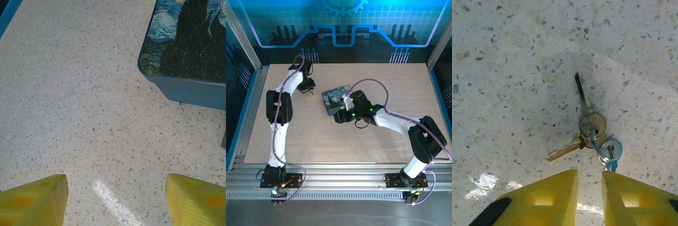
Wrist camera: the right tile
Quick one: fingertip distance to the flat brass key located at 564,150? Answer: 2.7 cm
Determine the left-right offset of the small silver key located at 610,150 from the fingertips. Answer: right: 1.3 cm
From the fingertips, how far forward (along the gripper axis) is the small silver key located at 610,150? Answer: 2.2 cm
